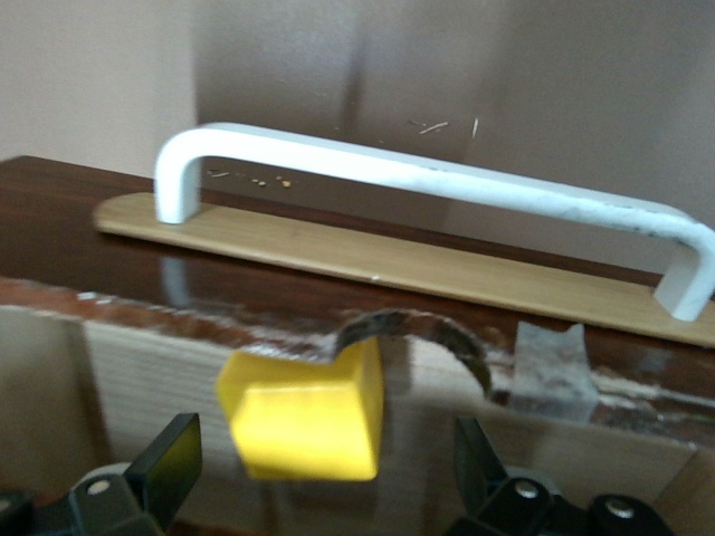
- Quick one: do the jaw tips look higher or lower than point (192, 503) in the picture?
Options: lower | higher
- higher
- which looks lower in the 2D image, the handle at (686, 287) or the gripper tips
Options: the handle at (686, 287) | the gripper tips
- the gripper tips
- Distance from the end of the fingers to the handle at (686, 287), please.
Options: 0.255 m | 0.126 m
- 0.126 m
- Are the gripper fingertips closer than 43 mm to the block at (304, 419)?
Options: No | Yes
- Yes
